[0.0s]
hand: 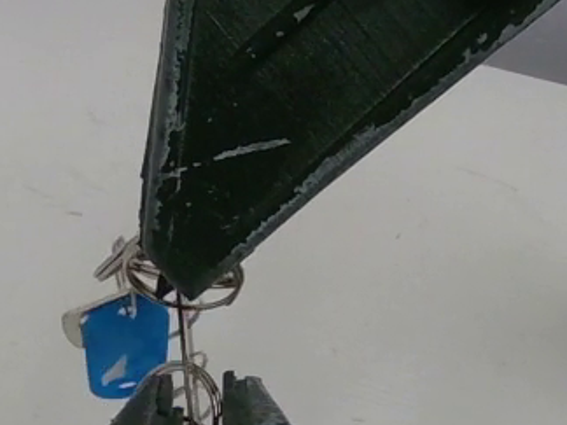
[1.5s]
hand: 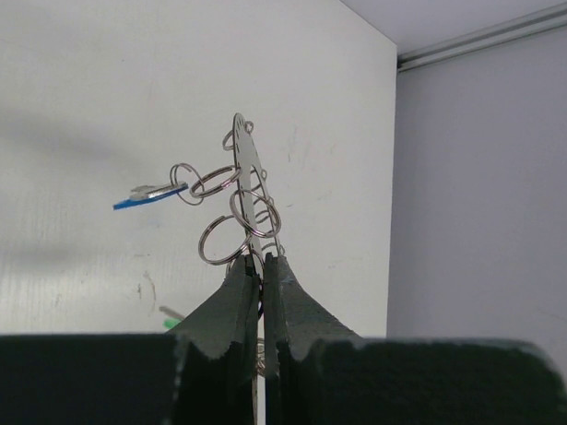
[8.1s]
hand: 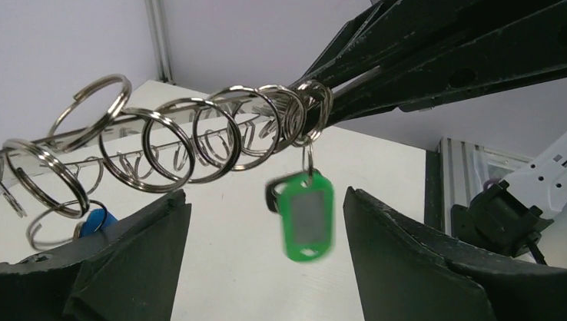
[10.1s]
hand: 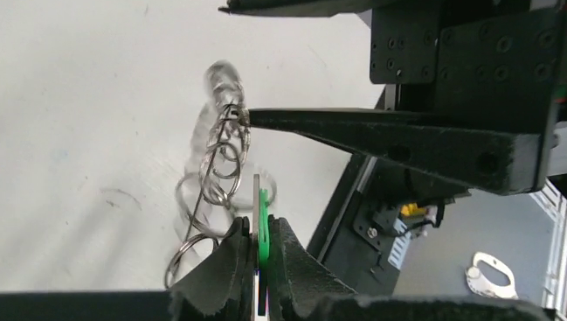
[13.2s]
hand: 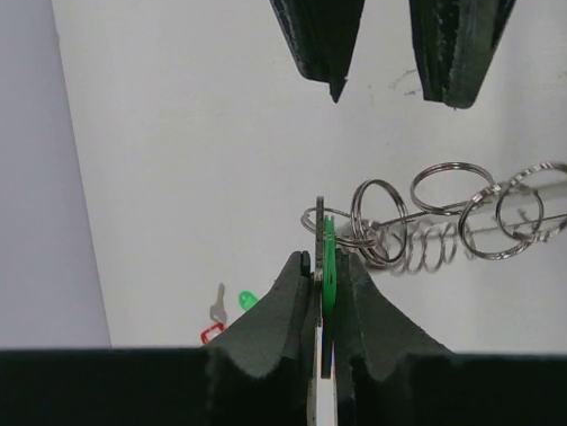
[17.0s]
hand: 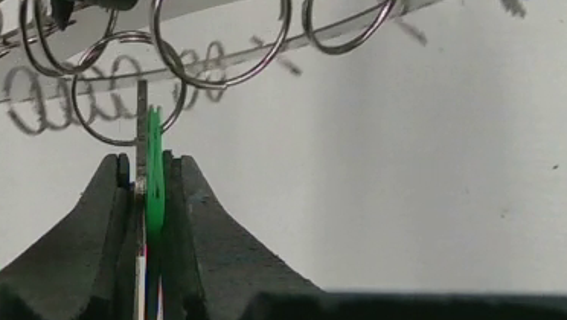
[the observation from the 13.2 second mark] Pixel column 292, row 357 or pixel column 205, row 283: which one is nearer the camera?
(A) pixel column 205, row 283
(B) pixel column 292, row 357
(B)
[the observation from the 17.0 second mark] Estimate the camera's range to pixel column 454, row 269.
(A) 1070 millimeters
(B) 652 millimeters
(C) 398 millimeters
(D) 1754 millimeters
(C)
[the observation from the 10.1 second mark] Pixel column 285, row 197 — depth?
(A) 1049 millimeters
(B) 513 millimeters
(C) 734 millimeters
(B)
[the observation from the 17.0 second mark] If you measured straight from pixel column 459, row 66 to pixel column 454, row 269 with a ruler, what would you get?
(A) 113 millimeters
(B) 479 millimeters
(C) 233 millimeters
(A)
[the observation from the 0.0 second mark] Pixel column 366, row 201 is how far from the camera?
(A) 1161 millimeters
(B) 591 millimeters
(B)
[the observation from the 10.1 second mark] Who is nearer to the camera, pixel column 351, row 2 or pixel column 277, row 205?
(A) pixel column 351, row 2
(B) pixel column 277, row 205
(A)
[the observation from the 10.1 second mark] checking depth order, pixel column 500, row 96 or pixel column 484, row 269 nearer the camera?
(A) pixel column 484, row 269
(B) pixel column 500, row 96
(B)
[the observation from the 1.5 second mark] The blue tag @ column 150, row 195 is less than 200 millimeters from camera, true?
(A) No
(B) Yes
(A)
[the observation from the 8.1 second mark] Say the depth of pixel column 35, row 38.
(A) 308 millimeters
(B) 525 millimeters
(B)
